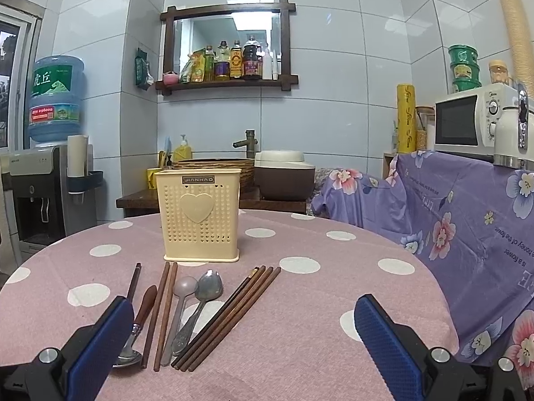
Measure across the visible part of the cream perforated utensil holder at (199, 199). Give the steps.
Real size ≈ 13.0 cm
Edges: (161, 215), (237, 215)
Size in pixels = 237 − 161 = 76 px
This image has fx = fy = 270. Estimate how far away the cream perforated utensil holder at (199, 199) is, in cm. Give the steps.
Depth = focal length × real size / size in pixels = 270 × 13.0 / 76 = 46.2 cm
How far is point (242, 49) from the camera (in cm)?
124.1
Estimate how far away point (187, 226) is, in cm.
45.6
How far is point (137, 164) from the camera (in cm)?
126.8
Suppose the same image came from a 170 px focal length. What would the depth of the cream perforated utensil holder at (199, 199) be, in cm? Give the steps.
Depth = focal length × real size / size in pixels = 170 × 13.0 / 76 = 29.1 cm
